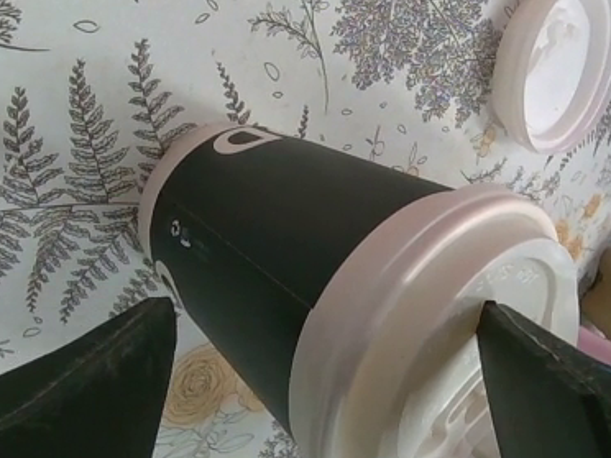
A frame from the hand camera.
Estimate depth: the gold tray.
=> no gold tray visible
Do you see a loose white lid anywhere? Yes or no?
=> yes
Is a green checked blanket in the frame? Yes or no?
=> no
